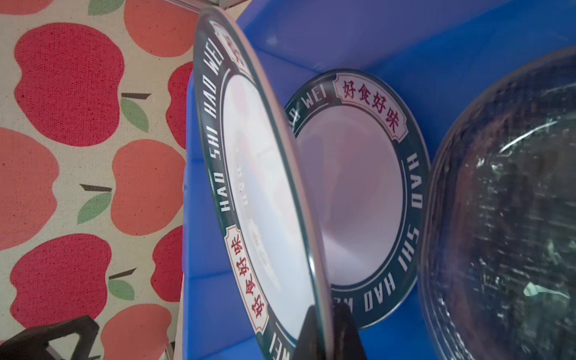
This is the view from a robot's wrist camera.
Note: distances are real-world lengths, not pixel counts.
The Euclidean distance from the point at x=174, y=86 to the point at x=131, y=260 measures 34.8 centimetres.
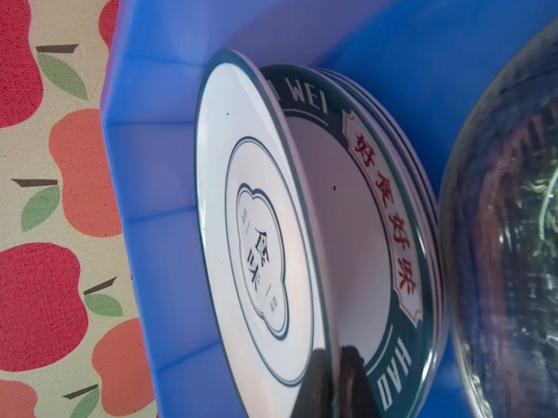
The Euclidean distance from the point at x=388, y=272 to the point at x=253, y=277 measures 8.6 centimetres.
